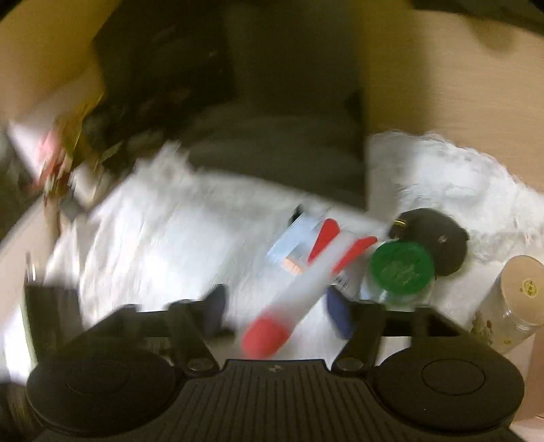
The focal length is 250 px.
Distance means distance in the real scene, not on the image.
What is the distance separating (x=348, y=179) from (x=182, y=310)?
221mm

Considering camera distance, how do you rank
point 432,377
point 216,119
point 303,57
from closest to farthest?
1. point 432,377
2. point 303,57
3. point 216,119

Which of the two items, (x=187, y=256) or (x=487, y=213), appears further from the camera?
(x=187, y=256)

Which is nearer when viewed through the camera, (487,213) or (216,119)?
(487,213)

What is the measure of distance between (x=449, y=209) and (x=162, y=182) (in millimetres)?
491

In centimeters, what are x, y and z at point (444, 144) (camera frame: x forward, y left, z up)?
(24.5, -20.8, 10.6)

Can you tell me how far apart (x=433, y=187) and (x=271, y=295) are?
0.247 meters

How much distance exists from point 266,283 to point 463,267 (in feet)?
0.880

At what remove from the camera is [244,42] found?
0.212 meters

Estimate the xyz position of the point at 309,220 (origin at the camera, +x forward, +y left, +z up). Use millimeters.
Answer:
(329, -46, 14)

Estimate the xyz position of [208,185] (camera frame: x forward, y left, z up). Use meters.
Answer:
(0.447, 0.121, 0.085)

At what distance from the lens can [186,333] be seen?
71 millimetres

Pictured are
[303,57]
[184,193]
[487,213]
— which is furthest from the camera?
[184,193]

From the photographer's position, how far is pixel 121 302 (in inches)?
13.93

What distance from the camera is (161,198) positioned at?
0.430 m

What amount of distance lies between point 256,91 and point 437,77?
0.737 feet

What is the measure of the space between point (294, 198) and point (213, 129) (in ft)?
0.534

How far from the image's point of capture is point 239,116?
0.297 m

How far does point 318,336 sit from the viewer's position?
26.6 cm

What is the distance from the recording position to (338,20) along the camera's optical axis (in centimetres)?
14.9

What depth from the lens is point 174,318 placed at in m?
0.078

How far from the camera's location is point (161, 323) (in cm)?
7.6

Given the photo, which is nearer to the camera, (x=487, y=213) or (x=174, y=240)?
(x=487, y=213)
